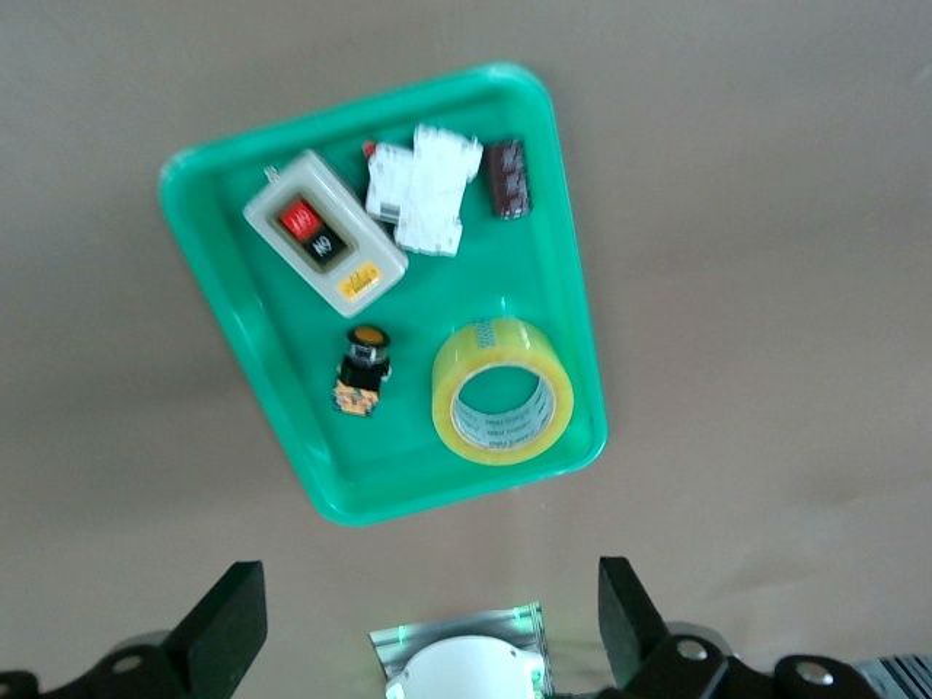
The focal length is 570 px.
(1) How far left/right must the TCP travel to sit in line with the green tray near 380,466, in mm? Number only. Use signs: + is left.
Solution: 72
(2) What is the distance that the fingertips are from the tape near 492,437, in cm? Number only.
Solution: 30.3
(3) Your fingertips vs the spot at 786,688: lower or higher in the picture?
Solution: higher
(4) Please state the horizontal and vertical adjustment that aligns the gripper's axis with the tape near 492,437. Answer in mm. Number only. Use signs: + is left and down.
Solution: -28, 32
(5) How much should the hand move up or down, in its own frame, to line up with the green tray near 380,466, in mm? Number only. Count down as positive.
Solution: 69
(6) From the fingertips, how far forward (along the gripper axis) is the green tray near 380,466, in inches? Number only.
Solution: 13.5
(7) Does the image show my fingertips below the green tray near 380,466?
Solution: yes
